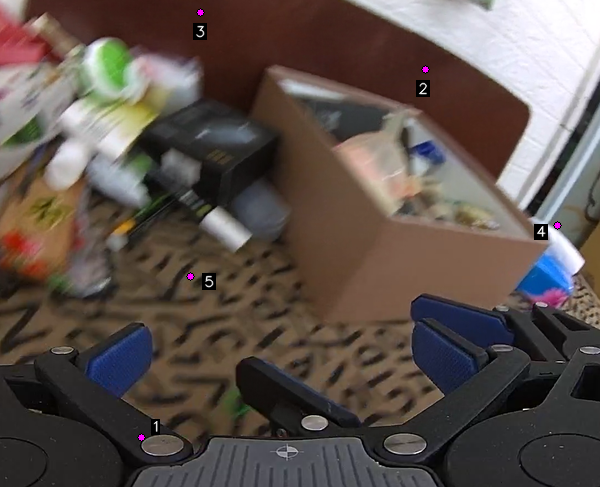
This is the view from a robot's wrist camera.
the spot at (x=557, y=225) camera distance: 111.5 cm
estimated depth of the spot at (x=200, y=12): 41.8 cm
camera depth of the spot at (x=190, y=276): 32.1 cm
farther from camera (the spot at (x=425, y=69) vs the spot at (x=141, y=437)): The spot at (x=425, y=69)
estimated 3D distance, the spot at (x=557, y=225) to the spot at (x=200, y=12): 118.0 cm
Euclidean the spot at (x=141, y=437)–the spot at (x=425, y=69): 63.2 cm
